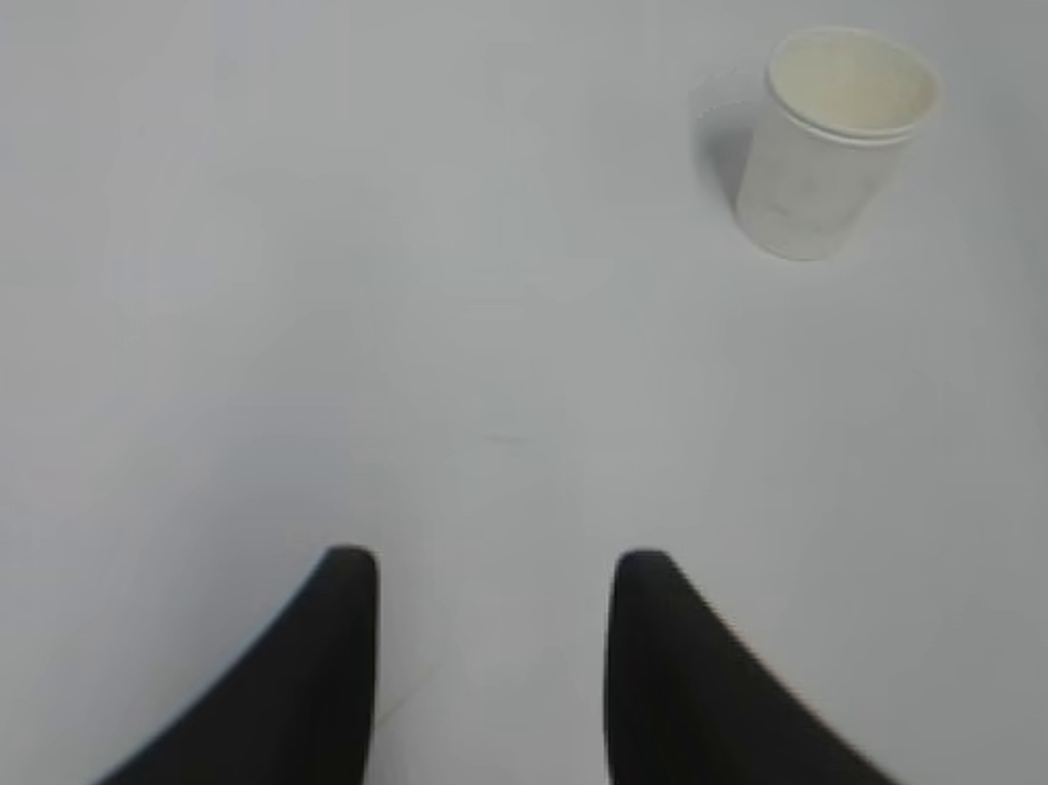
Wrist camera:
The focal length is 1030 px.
From the image, the width of the paper cup seen at <851, 97> is estimated at 2.4 inches.
Measured end to end, the paper cup seen at <851, 97> is approximately 4.1 inches.
From the lens, the paper cup seen at <851, 97> is about 18.6 inches away.
